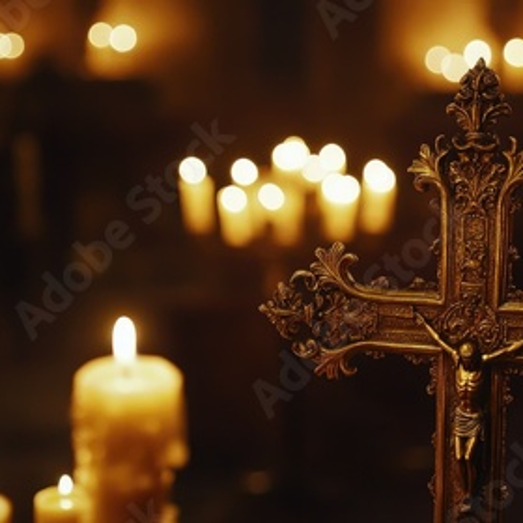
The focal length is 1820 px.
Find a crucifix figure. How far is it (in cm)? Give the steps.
Position in the image: (469, 402)
Edge pixels: (466, 512), (471, 342)
Span in the image = √((471 − 466)² + (512 − 342)²) = 170 px
Real span ≈ 12.0 cm
Distance = focal length × real span ÷ span in the image = 1820 × 12.0 ÷ 170 = 128.5 cm
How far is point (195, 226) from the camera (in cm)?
154.1
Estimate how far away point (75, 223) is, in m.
1.58
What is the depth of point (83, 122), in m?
1.57
